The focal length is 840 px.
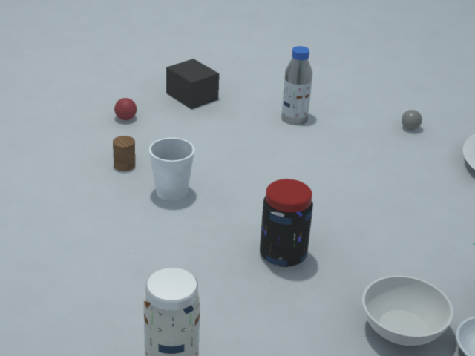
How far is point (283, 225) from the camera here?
113.3cm

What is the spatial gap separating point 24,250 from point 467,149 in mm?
754

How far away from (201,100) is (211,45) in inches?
10.56

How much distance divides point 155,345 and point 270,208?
0.285 meters

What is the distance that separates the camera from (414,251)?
1221 millimetres

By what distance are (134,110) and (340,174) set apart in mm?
383

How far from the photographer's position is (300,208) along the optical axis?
3.685 ft

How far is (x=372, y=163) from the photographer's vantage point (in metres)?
1.417

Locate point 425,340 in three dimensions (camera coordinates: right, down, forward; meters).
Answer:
(0.229, 0.198, 1.023)

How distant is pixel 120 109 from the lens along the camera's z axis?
1.476m

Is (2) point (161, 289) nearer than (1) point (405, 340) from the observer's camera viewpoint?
Yes

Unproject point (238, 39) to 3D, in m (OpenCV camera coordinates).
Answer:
(0.002, -0.299, 1.812)

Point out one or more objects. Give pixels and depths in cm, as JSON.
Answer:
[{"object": "cup", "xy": [171, 171], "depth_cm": 126.0}, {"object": "jar", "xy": [286, 222], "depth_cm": 112.9}]

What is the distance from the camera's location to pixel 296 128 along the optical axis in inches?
59.20

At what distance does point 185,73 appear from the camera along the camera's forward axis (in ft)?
5.064

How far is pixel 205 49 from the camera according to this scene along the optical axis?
1.764 meters

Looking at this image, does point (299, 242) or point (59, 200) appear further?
point (59, 200)

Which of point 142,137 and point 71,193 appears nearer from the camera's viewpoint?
point 71,193
